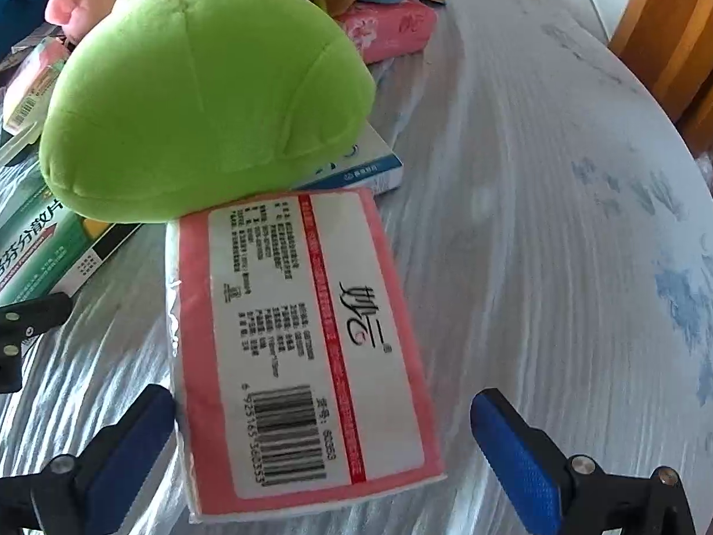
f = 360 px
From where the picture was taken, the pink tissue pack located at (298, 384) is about 10.7 cm away.
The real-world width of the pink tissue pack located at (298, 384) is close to 8.1 cm.
